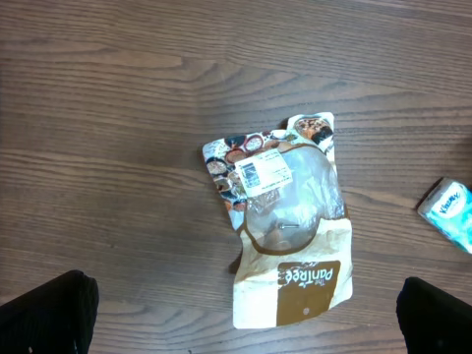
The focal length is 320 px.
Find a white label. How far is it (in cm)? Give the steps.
Pixel: (265, 172)
Endpoints: (242, 180), (285, 164)
Size in the image = √((285 − 242)² + (180 − 164)²) = 46 px
Physical size ≈ 4.6 cm
Distance from the camera = focal length × physical size ÷ size in the image = 320 × 4.6 ÷ 46 = 32.0 cm
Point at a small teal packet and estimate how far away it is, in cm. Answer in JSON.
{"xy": [450, 207], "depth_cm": 34.6}
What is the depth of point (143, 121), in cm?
35.7
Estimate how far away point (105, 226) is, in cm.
36.2
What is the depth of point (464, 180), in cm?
37.8
